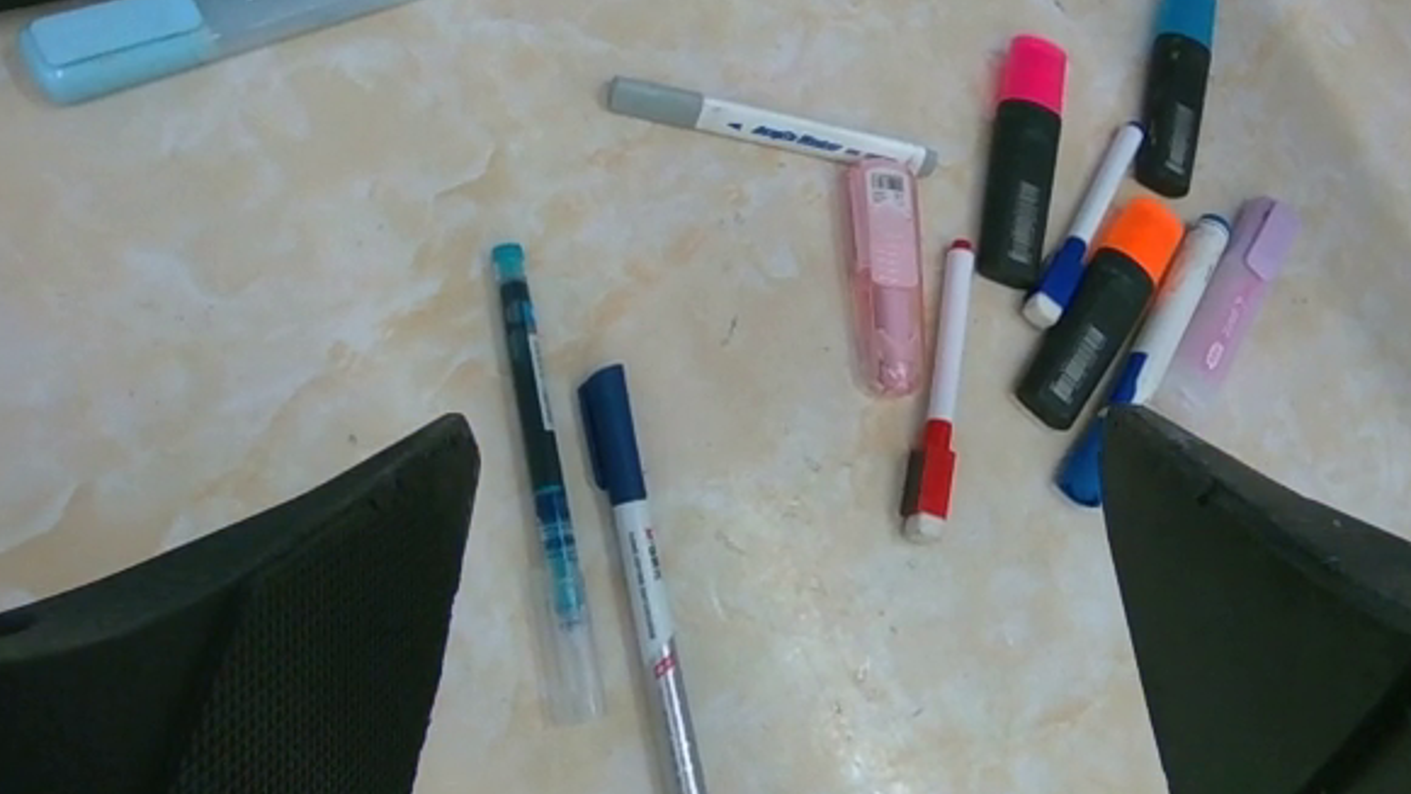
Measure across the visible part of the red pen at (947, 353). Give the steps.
Actual span ≈ 11.1 cm
Edge pixels: (920, 543), (963, 242)
Span in the image = √((963 − 920)² + (543 − 242)²) = 304 px
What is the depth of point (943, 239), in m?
0.395
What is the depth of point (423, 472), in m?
0.124
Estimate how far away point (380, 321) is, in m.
0.308
